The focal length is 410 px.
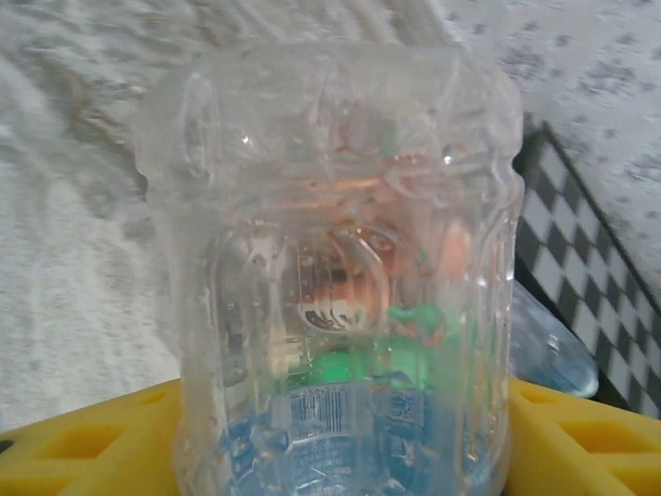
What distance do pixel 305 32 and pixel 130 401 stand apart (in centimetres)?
30.7

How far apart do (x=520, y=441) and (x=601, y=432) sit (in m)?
0.014

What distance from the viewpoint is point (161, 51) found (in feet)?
0.791

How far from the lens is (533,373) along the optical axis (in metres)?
0.357

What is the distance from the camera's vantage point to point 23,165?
0.190 meters

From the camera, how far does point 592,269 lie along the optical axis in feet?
1.432

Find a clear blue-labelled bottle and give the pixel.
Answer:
[331, 258]

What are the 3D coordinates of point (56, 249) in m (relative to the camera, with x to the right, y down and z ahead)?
(-0.133, 0.000, 0.191)

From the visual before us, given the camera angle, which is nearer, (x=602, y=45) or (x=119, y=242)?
(x=119, y=242)

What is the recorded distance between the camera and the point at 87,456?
7.0cm

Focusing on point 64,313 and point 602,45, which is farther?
point 602,45

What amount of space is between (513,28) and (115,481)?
1.676 feet

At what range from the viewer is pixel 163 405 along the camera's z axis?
0.075m

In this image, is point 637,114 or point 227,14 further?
point 637,114

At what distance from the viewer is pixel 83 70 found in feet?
0.699

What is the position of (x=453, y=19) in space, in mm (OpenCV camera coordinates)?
(134, -260, 455)

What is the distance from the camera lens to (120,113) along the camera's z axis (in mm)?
220
